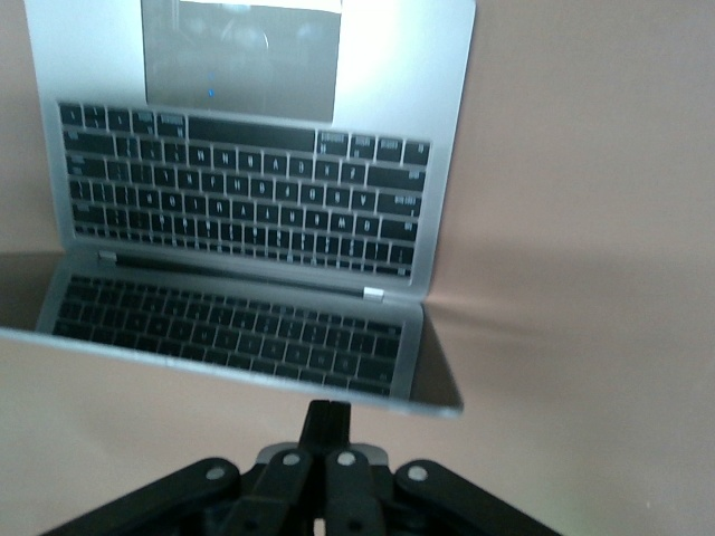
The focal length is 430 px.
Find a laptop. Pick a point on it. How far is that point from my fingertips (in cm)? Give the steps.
Where the fingertips would meet: pixel (331, 427), depth ≈ 16.4 cm
Laptop: pixel (249, 153), depth ≈ 31.1 cm
Ahead = object depth - fingertip depth = 31.1 - 16.4 = 14.7 cm
Right of the fingertips ≈ -6.9 cm
Down from the fingertips ≈ -14.3 cm
Straight-line distance = sqrt(ahead^2 + right^2 + down^2) = sqrt(14.7^2 + (-6.9)^2 + (-14.3)^2) = 21.6 cm
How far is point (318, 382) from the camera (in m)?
0.29
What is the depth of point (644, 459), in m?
0.37
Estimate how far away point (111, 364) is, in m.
0.40
